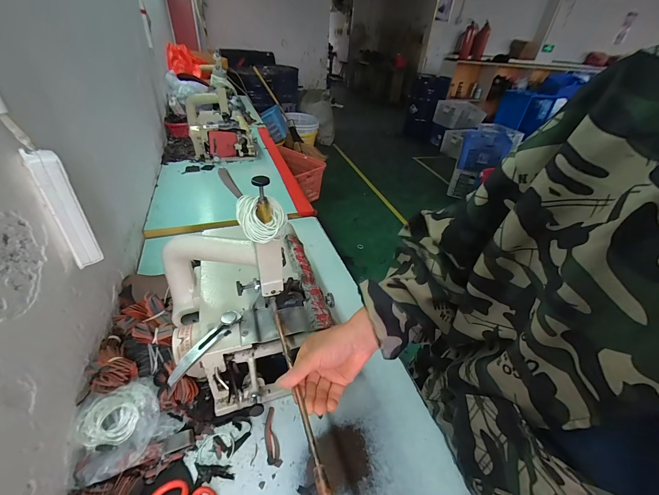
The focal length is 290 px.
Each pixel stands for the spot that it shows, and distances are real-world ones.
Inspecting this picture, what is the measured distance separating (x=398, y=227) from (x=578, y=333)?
2.277 m

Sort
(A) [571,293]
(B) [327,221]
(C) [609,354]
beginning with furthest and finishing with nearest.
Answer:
(B) [327,221] → (A) [571,293] → (C) [609,354]

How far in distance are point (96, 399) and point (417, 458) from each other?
50.9cm

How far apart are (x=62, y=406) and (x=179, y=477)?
7.62 inches

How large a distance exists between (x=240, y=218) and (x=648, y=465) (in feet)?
1.368

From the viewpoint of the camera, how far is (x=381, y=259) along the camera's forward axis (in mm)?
2130

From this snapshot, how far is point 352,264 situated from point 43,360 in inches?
69.75

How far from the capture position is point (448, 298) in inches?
13.48

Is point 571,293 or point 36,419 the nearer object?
point 571,293

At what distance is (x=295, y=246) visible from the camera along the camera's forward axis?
25.17 inches

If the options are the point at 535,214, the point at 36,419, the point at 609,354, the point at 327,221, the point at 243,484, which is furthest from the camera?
the point at 327,221

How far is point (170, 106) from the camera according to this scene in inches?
60.89

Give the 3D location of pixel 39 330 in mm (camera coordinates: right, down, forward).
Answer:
(-386, 110, 381)

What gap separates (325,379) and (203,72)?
2.341m

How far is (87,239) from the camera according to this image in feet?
1.468

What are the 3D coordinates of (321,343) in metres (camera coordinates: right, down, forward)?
(-0.010, 0.117, 0.351)

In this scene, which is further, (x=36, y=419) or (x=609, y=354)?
(x=36, y=419)

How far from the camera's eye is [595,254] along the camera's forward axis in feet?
0.626

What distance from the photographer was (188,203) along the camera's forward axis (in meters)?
1.036

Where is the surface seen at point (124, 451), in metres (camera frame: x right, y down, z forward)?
(-0.298, 0.295, 0.416)

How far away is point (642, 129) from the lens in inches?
7.52

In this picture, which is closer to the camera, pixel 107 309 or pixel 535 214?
pixel 535 214

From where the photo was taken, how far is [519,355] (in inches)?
9.34
